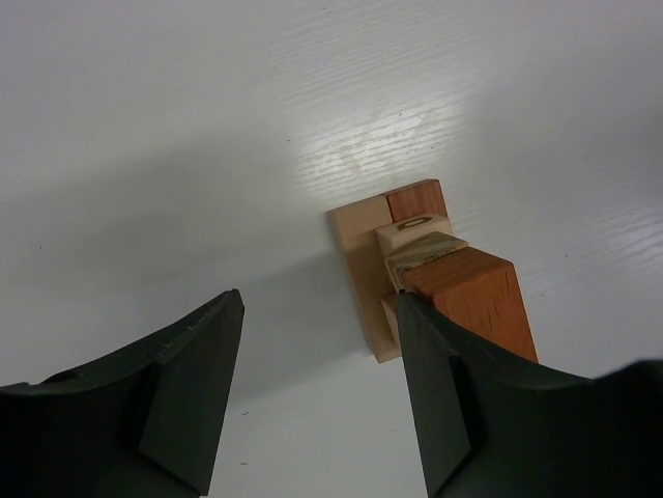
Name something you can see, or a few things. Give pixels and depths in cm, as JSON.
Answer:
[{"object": "tower", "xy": [477, 295], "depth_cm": 12.9}]

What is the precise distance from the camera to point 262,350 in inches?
9.11

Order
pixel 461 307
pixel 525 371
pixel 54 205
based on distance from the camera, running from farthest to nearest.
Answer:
1. pixel 54 205
2. pixel 461 307
3. pixel 525 371

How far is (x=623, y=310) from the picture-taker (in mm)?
259

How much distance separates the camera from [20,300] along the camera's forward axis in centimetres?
20.9

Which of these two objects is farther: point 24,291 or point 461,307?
point 24,291

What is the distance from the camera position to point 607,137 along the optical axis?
9.29 inches

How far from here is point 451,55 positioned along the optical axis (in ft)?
0.708

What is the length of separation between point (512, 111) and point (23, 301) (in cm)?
28.2

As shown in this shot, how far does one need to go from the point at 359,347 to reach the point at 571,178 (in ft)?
0.522

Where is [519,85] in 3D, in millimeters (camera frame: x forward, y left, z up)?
(224, -102, 91)

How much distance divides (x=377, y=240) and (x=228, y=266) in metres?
0.082

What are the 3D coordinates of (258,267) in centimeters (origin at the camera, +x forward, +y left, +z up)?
(22.2, 4.2, -1.0)

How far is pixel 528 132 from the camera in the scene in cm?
22.9

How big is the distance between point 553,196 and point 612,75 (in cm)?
7.5

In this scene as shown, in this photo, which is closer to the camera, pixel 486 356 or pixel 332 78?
pixel 486 356

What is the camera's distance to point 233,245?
0.218 meters

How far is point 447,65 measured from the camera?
21.7 cm
